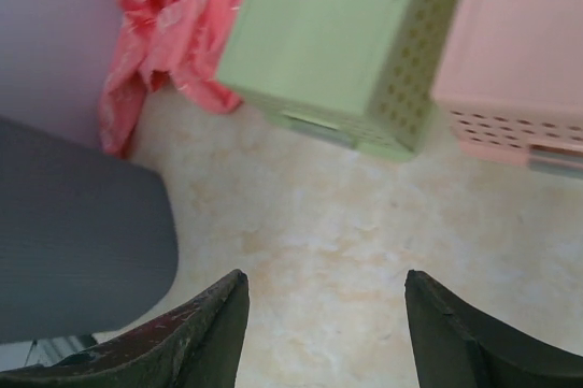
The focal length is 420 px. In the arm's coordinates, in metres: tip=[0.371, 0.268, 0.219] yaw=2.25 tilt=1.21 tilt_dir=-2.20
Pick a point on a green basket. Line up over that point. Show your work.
Green basket: pixel (333, 47)
Spot straight below the gripper: (483, 306)
Error right in the picture ≈ -0.075 m
Error up in the picture ≈ 0.195 m
Picture right, in the arm's axes = (cos(yaw), sin(yaw)) = (cos(2.25), sin(2.25)) = (-0.628, 0.778)
Picture up, in the arm's axes = (-sin(yaw), cos(yaw)) = (-0.778, -0.628)
Move = error right × picture right + error up × picture up = -0.075 × (-0.628, 0.778) + 0.195 × (-0.778, -0.628) = (-0.105, -0.181) m
Target = tip + move = (0.371, 0.268) + (-0.105, -0.181) = (0.266, 0.087) m
Distance to move = √((-0.105)² + (-0.181)²) = 0.209 m
Lined up before the move (within 0.02 m)? 0.209 ≥ 0.02, so no
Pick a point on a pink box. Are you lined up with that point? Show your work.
Pink box: pixel (560, 74)
Spot straight below the gripper: (483, 306)
Error right in the picture ≈ 0.076 m
Error up in the picture ≈ 0.118 m
Picture right, in the arm's axes = (cos(yaw), sin(yaw)) = (cos(2.25), sin(2.25)) = (-0.628, 0.778)
Picture up, in the arm's axes = (-sin(yaw), cos(yaw)) = (-0.778, -0.628)
Move = error right × picture right + error up × picture up = 0.076 × (-0.628, 0.778) + 0.118 × (-0.778, -0.628) = (-0.140, -0.015) m
Target = tip + move = (0.371, 0.268) + (-0.140, -0.015) = (0.231, 0.253) m
Distance to move = √((-0.140)² + (-0.015)²) = 0.141 m
Lined up (within 0.02 m)? 0.141 ≥ 0.02, so no
